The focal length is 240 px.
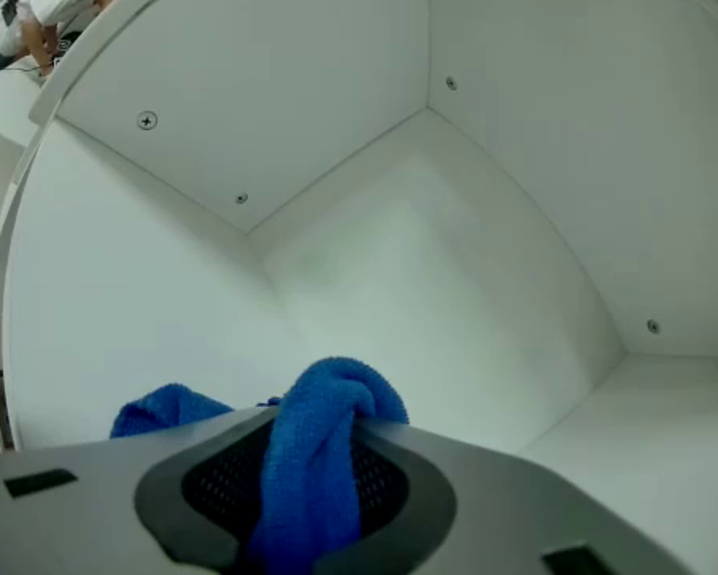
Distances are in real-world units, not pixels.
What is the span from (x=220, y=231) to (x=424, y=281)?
220 mm

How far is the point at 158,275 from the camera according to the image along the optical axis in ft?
0.349

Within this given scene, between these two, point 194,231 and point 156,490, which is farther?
point 194,231

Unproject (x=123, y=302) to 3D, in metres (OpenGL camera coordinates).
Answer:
(-0.105, -0.007, -0.076)

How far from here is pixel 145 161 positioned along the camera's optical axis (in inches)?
5.07

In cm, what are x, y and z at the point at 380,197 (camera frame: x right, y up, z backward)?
(2.7, 10.3, -27.3)

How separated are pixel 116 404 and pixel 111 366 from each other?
0.59 inches

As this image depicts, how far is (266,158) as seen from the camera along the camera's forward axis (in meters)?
0.212

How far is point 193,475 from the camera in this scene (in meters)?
0.044

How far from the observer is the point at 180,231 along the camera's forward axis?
0.149 m

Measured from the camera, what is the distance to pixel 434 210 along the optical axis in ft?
0.857

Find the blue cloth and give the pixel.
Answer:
(316, 463)

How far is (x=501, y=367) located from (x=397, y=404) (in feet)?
0.570

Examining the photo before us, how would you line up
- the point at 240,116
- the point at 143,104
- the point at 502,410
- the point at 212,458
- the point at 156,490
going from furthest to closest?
1. the point at 502,410
2. the point at 240,116
3. the point at 143,104
4. the point at 212,458
5. the point at 156,490

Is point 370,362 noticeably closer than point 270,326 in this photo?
No

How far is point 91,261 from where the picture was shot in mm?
66

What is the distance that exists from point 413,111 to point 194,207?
0.294 meters

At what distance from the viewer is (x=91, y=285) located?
0.062 m
